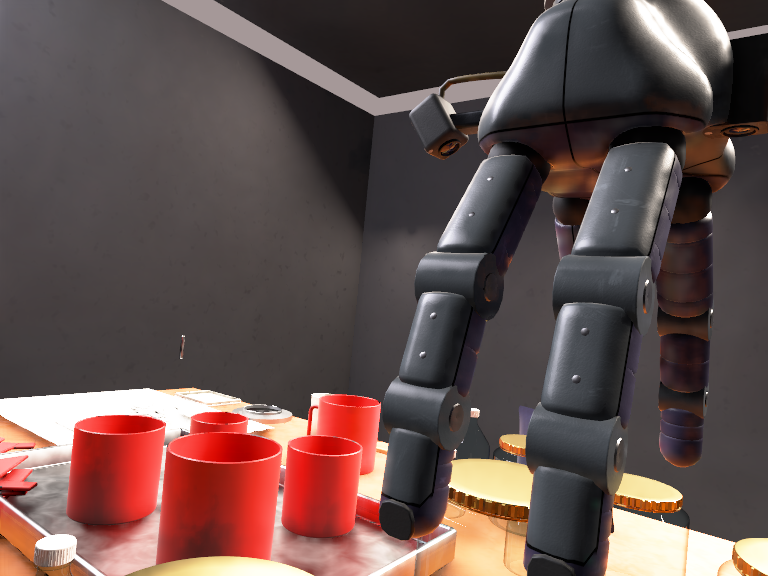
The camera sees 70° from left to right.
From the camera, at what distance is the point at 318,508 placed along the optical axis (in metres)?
0.982

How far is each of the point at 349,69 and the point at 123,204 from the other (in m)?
2.021

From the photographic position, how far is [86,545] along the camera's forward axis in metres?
0.881

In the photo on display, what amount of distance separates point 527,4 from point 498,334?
196.0 cm

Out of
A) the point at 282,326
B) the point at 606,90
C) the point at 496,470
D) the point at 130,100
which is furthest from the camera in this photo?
the point at 282,326

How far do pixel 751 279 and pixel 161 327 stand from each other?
3138mm

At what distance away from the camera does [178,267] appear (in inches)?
121.66

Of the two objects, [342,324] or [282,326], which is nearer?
[282,326]

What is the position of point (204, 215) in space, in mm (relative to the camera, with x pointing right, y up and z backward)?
(-1051, 425, -3205)

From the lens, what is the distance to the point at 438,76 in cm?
401.8

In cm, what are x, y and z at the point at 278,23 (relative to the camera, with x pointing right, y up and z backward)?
(-66.6, 167.0, -345.5)

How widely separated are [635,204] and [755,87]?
81 millimetres

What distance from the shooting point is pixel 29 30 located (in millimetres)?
2435

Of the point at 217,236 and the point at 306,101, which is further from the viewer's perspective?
the point at 306,101

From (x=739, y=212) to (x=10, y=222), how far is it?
11.626 ft

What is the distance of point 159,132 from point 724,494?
351.8 centimetres

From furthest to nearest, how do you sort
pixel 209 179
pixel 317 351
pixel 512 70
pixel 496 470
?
pixel 317 351
pixel 209 179
pixel 496 470
pixel 512 70

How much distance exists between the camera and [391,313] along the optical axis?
4153mm

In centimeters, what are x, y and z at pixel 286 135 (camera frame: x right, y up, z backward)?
(-65.4, 102.4, -367.3)

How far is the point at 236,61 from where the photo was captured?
3.320 metres

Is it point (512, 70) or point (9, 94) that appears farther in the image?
point (9, 94)

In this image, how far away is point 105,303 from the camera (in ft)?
9.103

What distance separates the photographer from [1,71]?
2.360 metres
